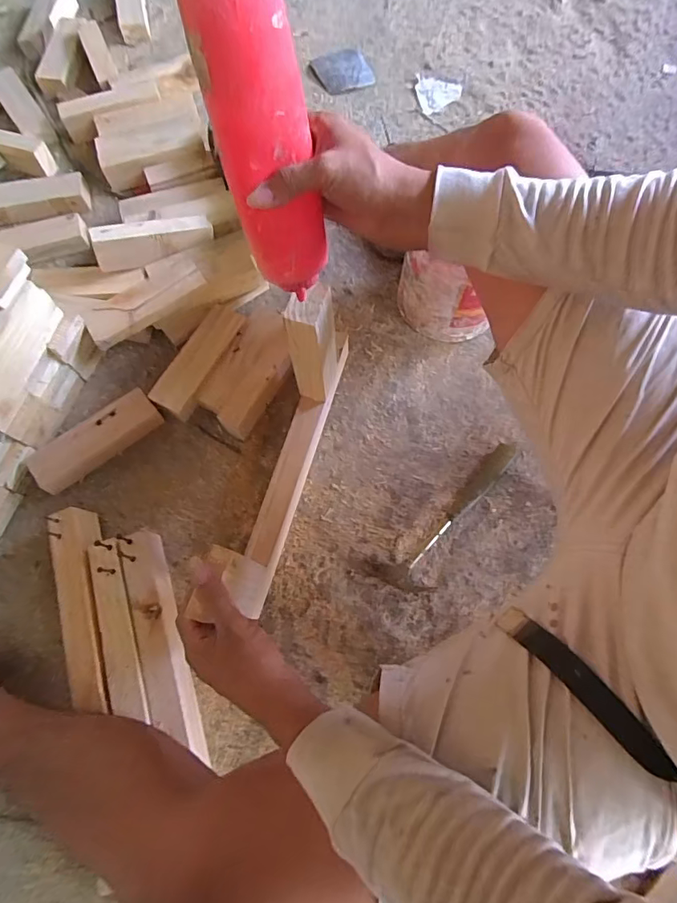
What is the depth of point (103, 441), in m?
0.670
